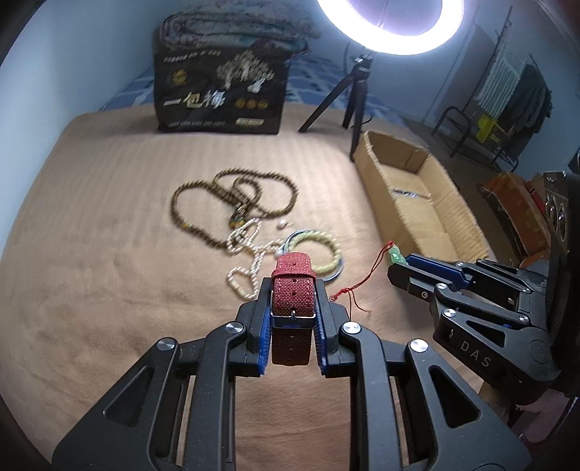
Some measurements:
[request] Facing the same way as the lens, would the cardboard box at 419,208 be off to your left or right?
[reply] right
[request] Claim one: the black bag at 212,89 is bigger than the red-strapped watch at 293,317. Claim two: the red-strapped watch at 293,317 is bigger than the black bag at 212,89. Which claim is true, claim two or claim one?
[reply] claim one
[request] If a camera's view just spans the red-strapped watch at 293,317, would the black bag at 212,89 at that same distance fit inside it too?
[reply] no
